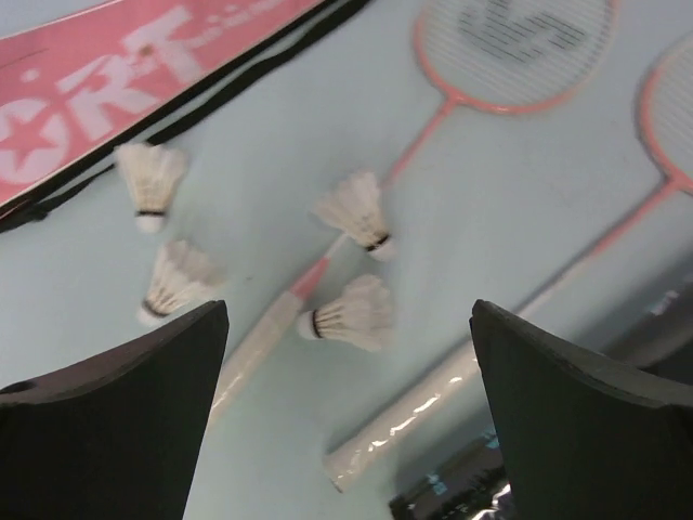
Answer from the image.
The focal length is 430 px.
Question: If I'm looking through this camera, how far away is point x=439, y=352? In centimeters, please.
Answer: About 38.0 centimeters.

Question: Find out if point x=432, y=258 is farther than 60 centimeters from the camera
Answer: No

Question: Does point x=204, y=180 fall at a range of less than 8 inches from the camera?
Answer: No

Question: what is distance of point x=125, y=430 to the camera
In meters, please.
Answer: It's about 0.084 meters away.

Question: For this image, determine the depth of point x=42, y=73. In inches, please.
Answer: It's 18.9 inches away.

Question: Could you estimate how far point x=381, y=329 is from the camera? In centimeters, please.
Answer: 37.2 centimeters from the camera.

